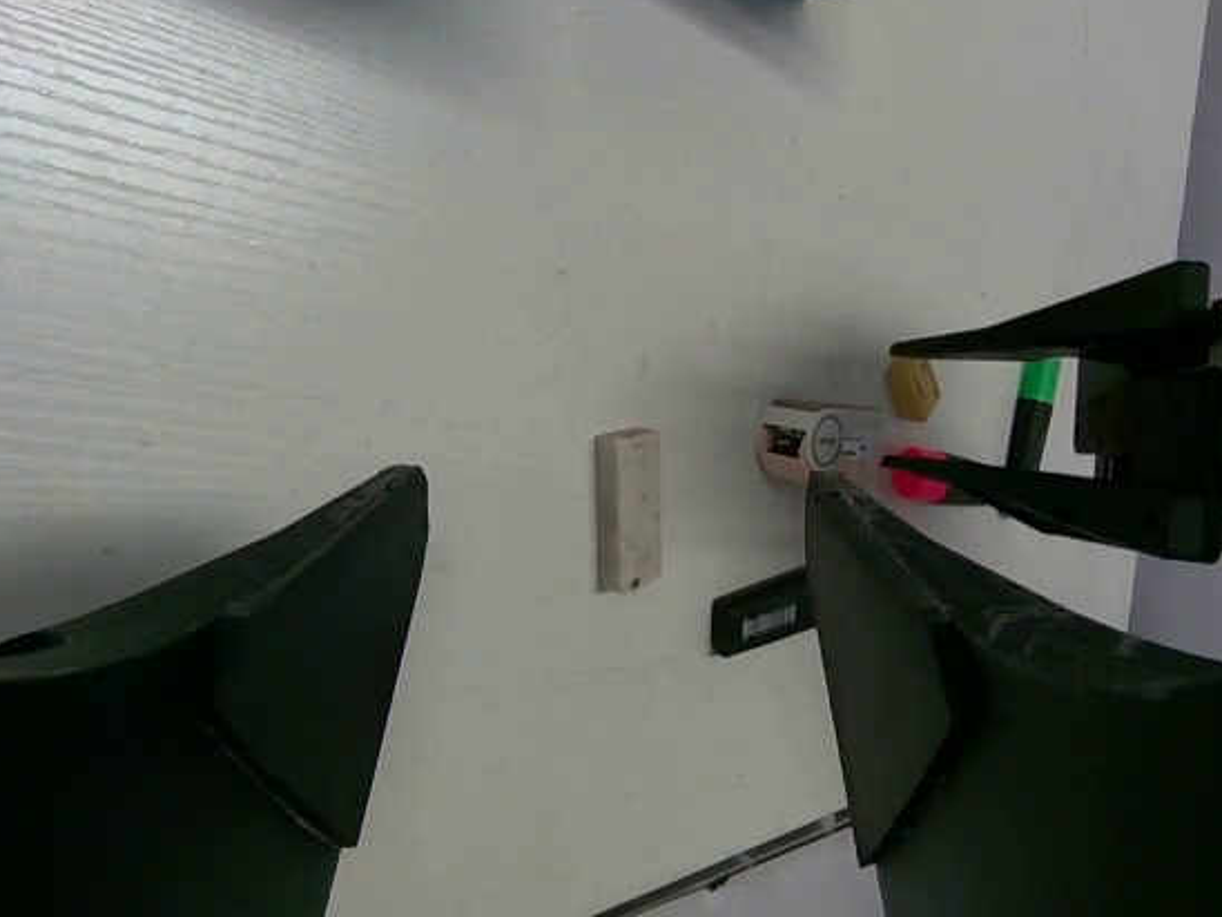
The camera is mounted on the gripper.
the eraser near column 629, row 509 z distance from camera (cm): 30
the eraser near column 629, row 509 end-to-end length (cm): 6
